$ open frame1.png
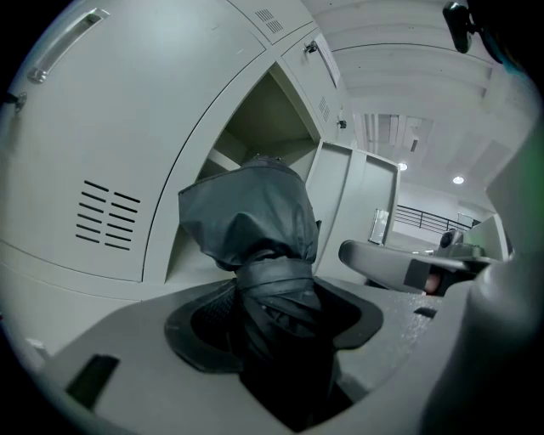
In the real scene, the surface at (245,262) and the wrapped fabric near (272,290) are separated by 1.0 inches, point to point.
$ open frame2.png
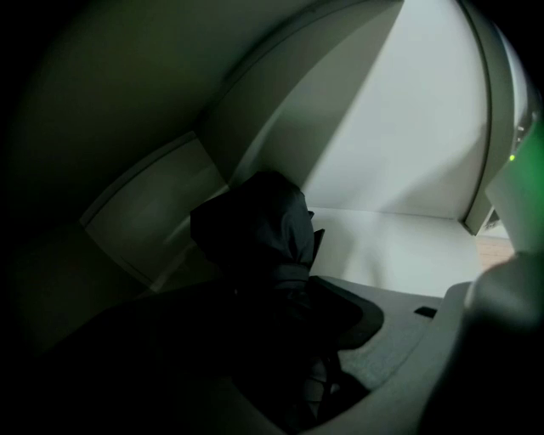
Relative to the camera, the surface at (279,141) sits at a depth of 5.7 inches.
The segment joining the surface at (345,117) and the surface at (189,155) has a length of 11.0 inches.
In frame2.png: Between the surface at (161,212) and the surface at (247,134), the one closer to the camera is the surface at (247,134).
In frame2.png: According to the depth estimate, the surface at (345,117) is 3.4 inches from the camera.
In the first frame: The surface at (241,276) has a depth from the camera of 3.4 inches.
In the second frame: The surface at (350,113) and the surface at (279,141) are 3.4 inches apart.
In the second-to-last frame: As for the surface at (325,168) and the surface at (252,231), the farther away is the surface at (325,168).
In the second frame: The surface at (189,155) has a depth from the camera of 8.9 inches.
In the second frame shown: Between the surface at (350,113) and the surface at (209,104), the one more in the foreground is the surface at (350,113).
